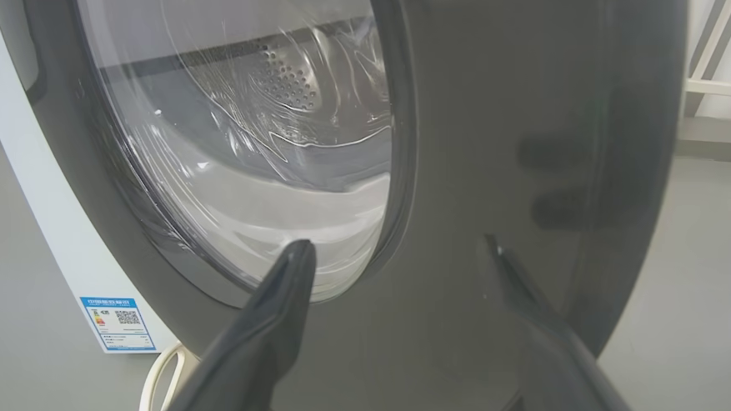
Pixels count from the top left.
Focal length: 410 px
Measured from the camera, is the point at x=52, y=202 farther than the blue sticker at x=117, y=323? No
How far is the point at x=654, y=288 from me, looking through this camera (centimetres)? Around 74.9 centimetres.
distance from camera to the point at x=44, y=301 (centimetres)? 70.7 centimetres.
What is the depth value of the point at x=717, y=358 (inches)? About 24.7 inches from the camera.
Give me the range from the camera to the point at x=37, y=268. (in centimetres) 76.3 centimetres, roughly.
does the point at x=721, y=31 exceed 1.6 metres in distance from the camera No
